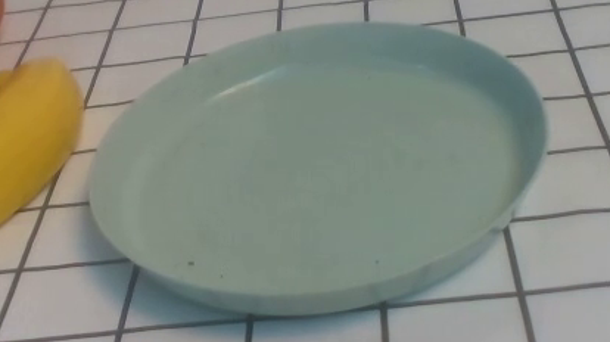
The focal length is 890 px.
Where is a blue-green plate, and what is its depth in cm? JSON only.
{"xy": [318, 164], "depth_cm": 39.9}
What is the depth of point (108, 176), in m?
0.389
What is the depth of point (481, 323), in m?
0.321
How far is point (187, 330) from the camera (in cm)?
33.9
